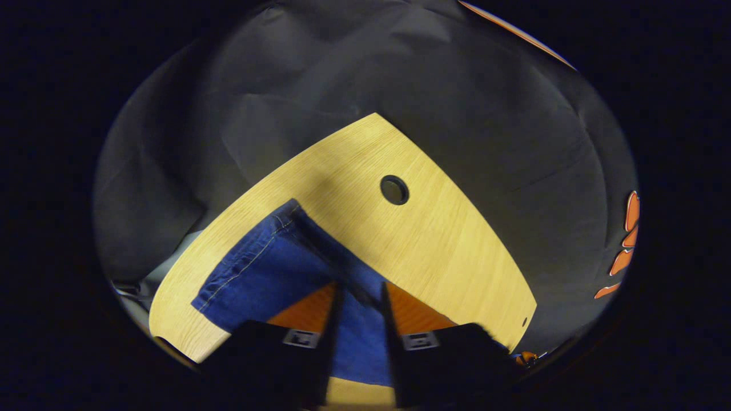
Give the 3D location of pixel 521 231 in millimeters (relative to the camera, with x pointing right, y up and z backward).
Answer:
(424, -68, -357)

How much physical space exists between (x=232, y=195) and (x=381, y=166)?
0.720 metres

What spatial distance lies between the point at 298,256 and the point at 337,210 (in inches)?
3.65

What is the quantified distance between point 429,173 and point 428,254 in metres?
0.212

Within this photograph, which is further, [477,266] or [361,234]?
[477,266]

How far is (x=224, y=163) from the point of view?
493 millimetres

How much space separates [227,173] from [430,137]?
0.698 meters

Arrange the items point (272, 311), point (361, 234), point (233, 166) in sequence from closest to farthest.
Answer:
point (272, 311)
point (361, 234)
point (233, 166)

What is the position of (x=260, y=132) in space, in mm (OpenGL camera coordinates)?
(-311, 260, -433)

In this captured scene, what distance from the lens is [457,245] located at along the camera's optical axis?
0.349 metres

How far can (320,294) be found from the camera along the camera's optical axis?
0.118 m

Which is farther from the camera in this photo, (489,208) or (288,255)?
(489,208)

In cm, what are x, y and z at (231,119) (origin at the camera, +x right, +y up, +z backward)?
(-38.2, 29.3, -35.7)

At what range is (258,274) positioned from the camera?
0.561ft

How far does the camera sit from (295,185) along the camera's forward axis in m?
0.247

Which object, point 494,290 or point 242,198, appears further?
point 494,290

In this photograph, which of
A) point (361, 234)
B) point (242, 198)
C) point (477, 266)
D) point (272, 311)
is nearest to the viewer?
point (272, 311)

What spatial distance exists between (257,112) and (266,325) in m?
0.540

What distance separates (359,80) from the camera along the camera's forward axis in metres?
0.322

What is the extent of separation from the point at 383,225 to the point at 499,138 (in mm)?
293

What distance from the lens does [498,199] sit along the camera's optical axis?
0.359m

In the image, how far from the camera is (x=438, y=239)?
1.079 ft

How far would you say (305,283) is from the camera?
0.192 metres
